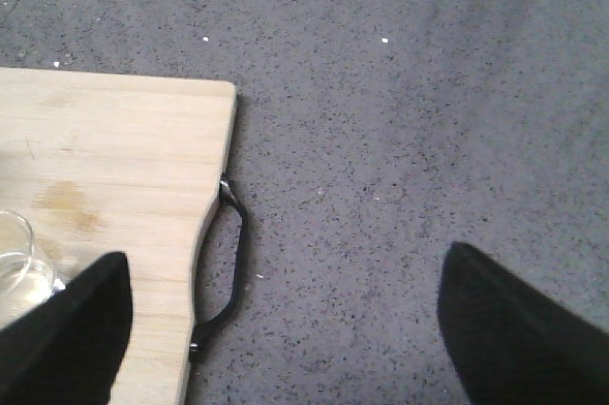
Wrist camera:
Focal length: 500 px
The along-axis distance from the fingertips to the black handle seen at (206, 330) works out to 12 centimetres.
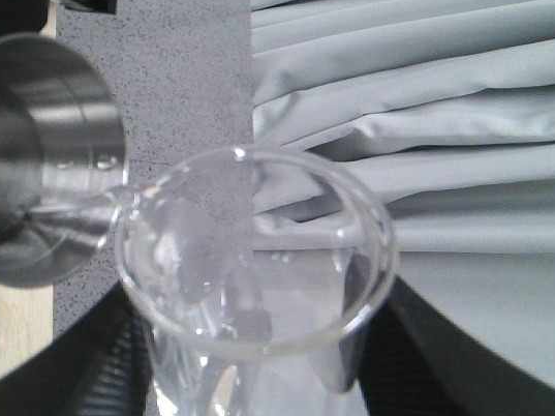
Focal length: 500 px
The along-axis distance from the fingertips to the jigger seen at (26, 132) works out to 1 centimetre.
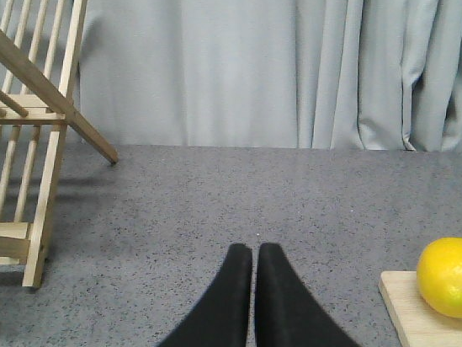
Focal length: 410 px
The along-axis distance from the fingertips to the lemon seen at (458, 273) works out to 19 centimetres.
